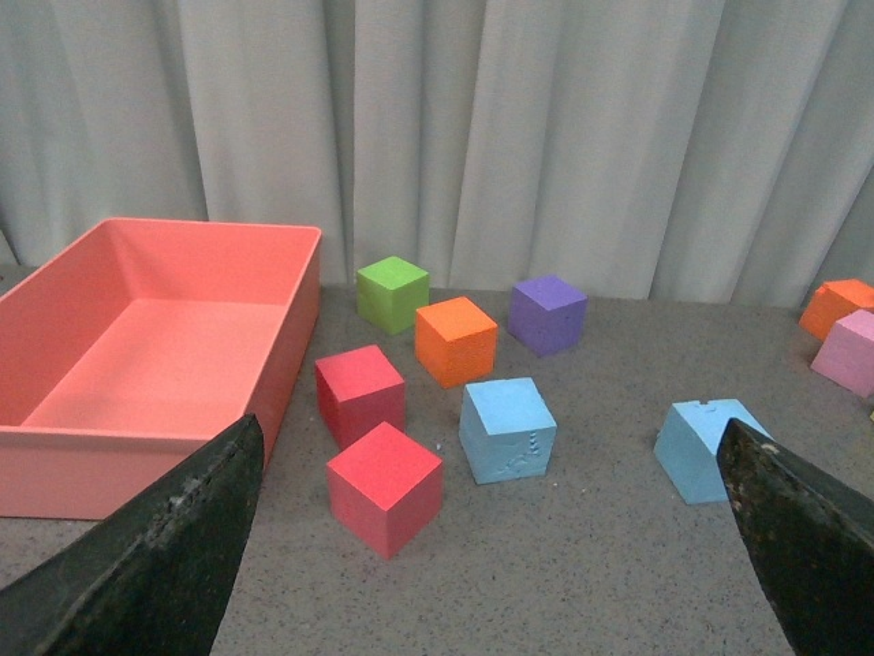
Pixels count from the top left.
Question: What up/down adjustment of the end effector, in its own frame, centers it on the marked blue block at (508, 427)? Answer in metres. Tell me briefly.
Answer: Go 0.208 metres down.

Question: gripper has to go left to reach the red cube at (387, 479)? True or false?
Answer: True

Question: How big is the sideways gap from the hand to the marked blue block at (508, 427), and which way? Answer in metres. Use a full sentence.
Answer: Centering the tool tip on the marked blue block at (508, 427) calls for a sideways translation of 0.047 metres to the right.

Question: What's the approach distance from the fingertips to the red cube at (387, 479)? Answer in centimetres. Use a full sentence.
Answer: Along the gripper's pointing direction, the red cube at (387, 479) lies ahead of the fingertips by 19.8 centimetres.

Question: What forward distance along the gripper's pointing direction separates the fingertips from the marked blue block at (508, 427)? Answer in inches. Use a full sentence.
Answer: For the fingertips to be even with the marked blue block at (508, 427), the arm must advance 10.0 inches.

